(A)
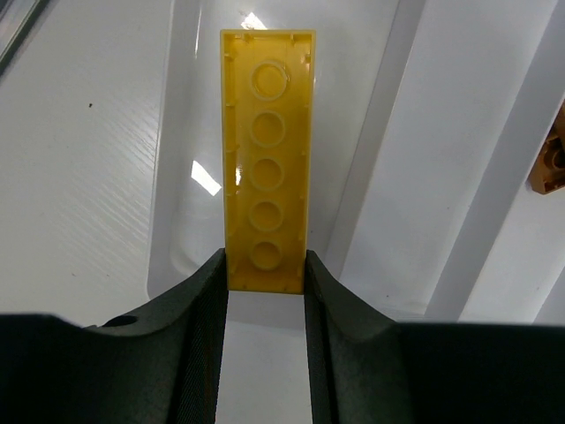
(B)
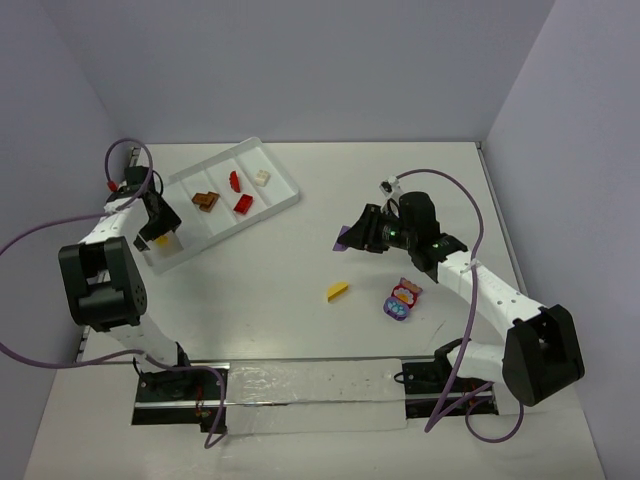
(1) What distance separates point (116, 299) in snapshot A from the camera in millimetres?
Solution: About 231 millimetres.
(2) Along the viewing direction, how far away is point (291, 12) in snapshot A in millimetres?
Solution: About 171 millimetres.
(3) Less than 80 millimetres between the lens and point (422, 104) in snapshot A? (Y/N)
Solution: N.
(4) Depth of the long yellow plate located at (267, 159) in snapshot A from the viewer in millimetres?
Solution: About 122 millimetres.
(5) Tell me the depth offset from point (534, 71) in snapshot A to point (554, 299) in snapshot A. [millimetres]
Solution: About 52 millimetres.
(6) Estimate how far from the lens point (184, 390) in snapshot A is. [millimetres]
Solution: About 75 millimetres.
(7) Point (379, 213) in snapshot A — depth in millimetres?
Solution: About 209 millimetres.
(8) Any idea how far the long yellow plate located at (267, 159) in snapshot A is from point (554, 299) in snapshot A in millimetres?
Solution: About 233 millimetres.
